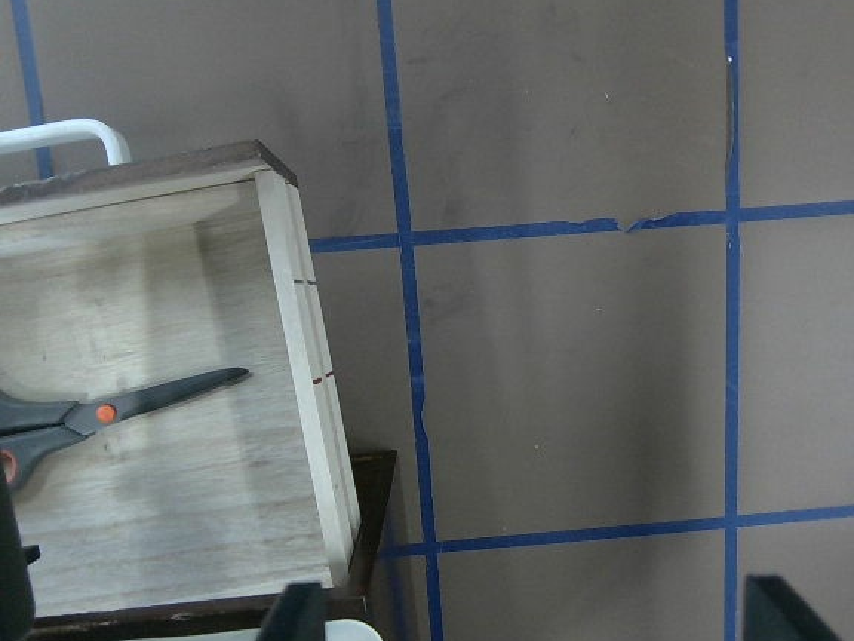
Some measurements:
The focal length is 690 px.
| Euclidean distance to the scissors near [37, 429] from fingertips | 340 mm |
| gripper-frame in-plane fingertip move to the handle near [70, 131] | left by 219 mm, up by 146 mm |
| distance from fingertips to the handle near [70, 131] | 331 mm |
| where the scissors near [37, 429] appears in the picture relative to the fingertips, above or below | above |
